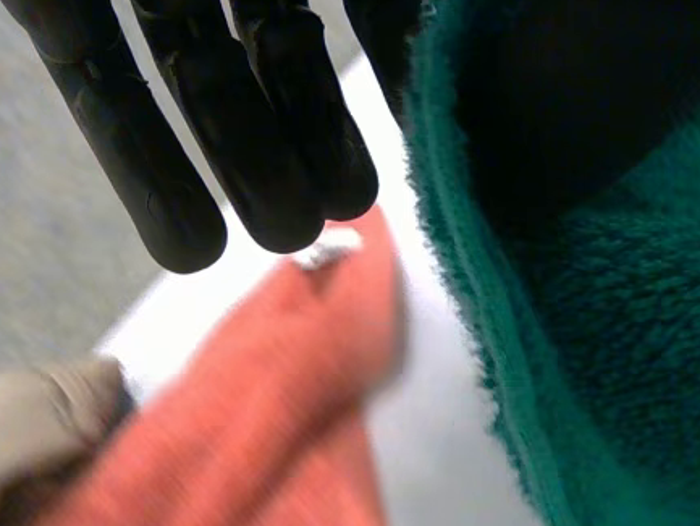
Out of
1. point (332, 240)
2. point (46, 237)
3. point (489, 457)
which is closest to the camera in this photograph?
point (489, 457)

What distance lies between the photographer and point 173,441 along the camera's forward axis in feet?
0.813

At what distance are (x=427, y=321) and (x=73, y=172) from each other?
0.422 metres

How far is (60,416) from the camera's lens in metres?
0.247

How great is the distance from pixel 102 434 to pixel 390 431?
0.400 ft

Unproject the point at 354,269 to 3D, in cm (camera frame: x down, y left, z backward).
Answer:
(0.3, -0.2, -28.9)

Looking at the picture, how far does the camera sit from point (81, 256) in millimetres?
581

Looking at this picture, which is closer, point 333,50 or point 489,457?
point 489,457

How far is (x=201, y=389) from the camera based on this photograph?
0.271 m

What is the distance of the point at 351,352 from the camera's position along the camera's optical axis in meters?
0.243

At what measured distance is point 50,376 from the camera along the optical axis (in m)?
0.265

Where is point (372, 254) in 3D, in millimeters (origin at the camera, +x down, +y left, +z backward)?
(-4, -10, -292)

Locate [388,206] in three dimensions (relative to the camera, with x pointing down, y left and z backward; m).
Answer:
(-0.033, -0.022, -0.364)

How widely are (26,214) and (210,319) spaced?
23.7 cm

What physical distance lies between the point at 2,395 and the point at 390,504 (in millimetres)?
158

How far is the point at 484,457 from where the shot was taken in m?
0.204

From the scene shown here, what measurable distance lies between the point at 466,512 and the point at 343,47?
553 millimetres

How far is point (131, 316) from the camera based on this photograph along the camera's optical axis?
592 mm

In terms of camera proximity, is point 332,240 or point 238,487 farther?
point 332,240

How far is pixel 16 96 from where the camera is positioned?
0.535m

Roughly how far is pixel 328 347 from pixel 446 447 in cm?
6.2

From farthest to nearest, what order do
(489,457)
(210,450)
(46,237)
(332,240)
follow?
(46,237) > (332,240) > (210,450) > (489,457)

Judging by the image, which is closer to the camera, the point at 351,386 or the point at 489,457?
the point at 489,457
